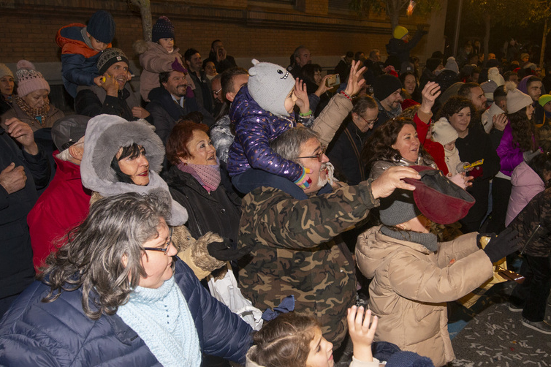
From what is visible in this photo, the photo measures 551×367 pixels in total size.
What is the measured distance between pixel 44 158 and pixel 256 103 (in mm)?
1928

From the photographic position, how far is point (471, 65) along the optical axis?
13037 mm

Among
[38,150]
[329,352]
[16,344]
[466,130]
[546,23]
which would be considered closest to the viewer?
[16,344]

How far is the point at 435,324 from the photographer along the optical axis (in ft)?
9.39

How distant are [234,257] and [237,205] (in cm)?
149

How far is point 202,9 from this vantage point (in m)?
12.0

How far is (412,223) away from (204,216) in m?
1.59

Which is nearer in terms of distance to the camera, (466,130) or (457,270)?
(457,270)

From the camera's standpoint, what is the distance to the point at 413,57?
15245 mm

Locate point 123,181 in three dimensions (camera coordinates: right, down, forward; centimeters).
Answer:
(-92, 0, 277)

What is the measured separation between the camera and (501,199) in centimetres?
591

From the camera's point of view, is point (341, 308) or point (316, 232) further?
point (341, 308)

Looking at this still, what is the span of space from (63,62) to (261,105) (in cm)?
305

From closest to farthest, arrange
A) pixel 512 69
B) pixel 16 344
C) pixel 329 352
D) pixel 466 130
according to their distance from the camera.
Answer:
pixel 16 344, pixel 329 352, pixel 466 130, pixel 512 69

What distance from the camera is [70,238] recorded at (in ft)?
6.47

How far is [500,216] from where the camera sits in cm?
597

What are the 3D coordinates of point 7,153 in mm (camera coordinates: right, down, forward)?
(-2096, -223, 3690)

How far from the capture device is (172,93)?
20.4 ft

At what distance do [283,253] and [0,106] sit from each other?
2729 mm

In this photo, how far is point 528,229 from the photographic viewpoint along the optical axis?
2889mm

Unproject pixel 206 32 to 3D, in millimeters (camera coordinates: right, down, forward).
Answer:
(-1806, -4019, 12358)

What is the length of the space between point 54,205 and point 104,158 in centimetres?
65

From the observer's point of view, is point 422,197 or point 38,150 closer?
point 422,197
